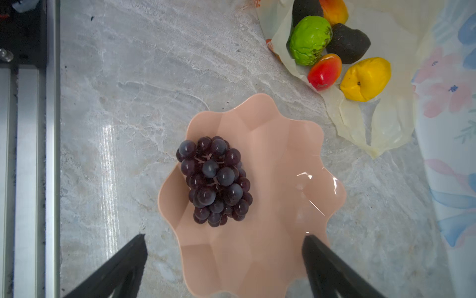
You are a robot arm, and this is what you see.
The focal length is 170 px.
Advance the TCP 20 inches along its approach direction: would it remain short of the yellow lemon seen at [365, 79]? no
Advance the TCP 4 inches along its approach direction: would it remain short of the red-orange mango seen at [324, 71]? yes
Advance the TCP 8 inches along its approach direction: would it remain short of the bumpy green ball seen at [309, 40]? yes
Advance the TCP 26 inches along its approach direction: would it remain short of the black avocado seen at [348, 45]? no
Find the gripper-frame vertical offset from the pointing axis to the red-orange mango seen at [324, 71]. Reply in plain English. The up/down move of the end effector in its own frame that lines it up with the red-orange mango seen at [324, 71] is 0.070 meters up.
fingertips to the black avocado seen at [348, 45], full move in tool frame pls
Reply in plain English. The hand-frame displacement from the fingertips to the black avocado seen at [348, 45] is 0.235 meters right, 0.112 meters up and 0.318 meters forward.
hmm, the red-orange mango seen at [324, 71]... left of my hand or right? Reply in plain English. With respect to the fingers, the red-orange mango seen at [324, 71] is located on the right.
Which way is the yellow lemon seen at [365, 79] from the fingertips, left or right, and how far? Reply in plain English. To line the gripper up with the yellow lemon seen at [365, 79], it needs to move 0.257 meters right.
